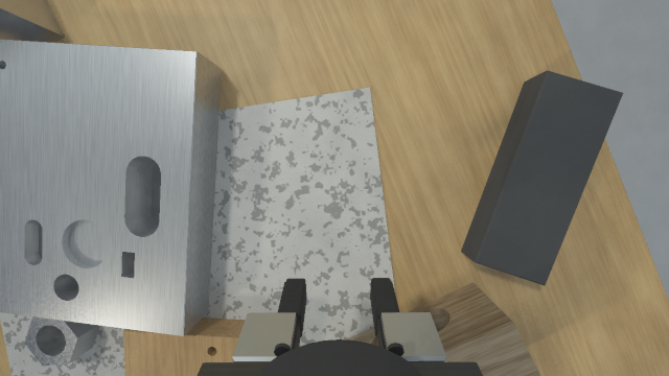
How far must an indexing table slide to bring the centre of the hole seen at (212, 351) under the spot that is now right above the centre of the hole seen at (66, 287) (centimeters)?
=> about 11 centimetres
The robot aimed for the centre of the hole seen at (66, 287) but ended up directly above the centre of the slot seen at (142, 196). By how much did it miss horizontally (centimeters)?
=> about 9 centimetres
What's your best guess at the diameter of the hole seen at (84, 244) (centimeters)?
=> about 3 centimetres
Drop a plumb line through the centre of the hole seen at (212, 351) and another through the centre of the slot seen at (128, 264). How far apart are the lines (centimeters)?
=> about 8 centimetres
